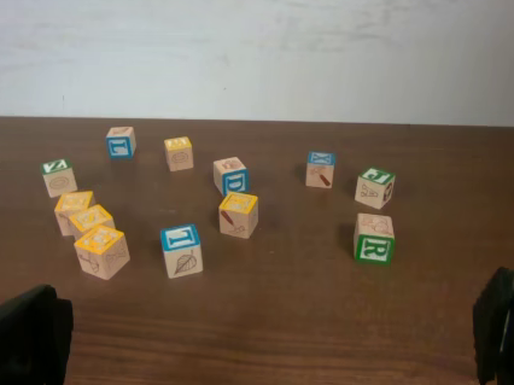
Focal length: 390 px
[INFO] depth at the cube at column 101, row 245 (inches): 13
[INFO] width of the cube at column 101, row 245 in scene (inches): 2
